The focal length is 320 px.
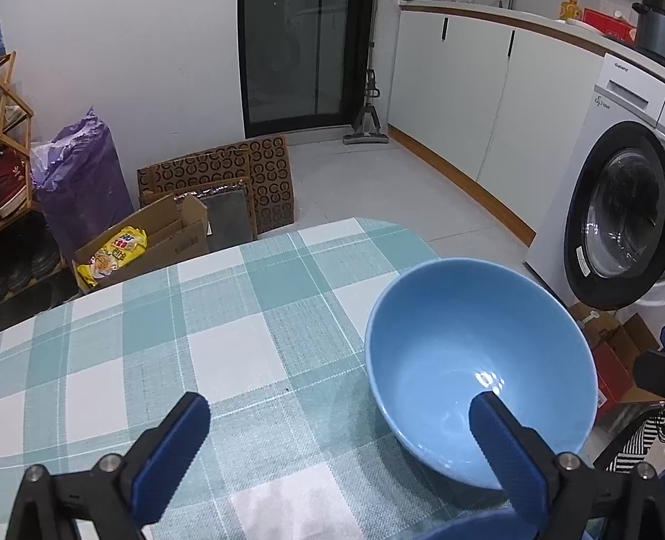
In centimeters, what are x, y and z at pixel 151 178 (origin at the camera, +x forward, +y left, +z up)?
(83.5, 55.4, 29.5)

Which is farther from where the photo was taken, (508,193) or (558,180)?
(508,193)

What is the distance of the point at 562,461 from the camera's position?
57 millimetres

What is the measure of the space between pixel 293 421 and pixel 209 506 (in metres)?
0.096

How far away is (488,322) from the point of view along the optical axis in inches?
9.48

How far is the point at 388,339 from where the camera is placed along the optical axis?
8.20 inches

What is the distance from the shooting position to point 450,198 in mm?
1360

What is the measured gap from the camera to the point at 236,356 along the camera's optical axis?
262 millimetres

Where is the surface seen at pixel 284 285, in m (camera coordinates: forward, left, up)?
(0.324, 0.049, -0.016)

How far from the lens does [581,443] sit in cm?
12.1

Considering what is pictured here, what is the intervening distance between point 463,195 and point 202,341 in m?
1.410

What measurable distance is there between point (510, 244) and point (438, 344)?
1.101 metres

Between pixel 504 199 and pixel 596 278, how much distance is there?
67.9 cm

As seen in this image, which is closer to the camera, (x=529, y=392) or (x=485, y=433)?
(x=485, y=433)

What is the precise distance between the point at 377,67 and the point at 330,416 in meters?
1.839

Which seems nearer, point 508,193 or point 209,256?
point 209,256

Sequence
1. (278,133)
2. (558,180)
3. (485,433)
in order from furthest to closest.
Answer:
(278,133) > (558,180) > (485,433)

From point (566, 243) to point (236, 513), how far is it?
3.251ft

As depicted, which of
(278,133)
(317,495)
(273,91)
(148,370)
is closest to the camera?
(317,495)

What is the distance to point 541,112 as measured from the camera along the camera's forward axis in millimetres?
856

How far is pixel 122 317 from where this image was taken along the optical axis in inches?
11.22

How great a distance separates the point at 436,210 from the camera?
4.192 feet

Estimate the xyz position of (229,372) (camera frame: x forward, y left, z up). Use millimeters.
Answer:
(250, 88, -86)
